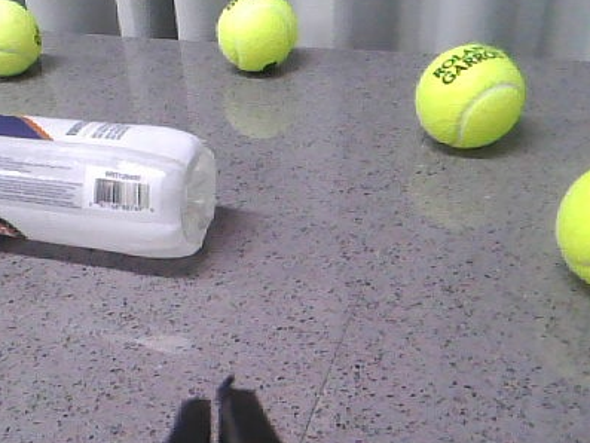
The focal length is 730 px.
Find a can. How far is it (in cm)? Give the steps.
Location: (119, 188)
Edge pixels: (30, 237), (40, 117)
Size in the image = sqrt((40 - 30)^2 + (237 - 117)^2) = 120 px
Physical size ≈ 6.8 cm
Distance from the camera = focal length * physical size / size in the image = 730 * 6.8 / 120 = 41.4 cm
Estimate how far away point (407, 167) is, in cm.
46.5
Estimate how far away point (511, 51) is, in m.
0.615
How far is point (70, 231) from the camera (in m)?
0.404
